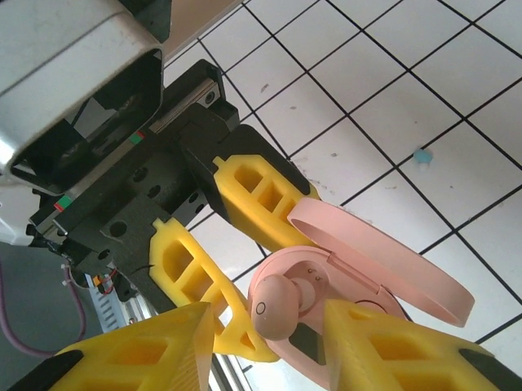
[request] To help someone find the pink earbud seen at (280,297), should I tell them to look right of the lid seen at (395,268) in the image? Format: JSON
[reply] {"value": "no"}
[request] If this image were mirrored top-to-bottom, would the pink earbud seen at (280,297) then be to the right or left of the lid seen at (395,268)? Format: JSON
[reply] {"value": "left"}
